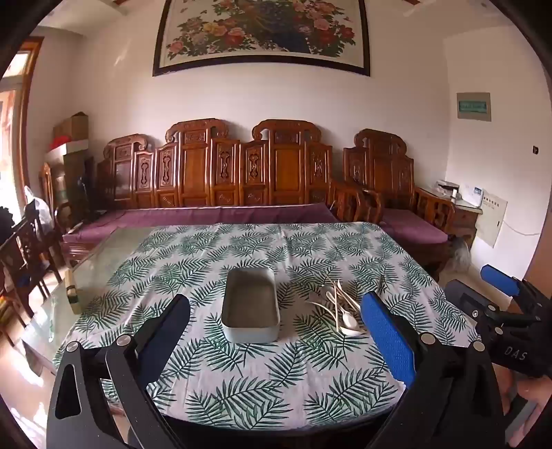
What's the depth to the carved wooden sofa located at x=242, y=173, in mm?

Roughly 1512 mm.

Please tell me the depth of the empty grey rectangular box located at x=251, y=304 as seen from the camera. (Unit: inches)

The empty grey rectangular box located at x=251, y=304 sits about 20.2 in away.

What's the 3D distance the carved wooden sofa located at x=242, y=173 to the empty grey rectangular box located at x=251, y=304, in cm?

The distance is about 119.7 cm.

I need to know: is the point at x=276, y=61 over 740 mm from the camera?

yes

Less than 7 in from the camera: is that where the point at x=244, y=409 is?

no

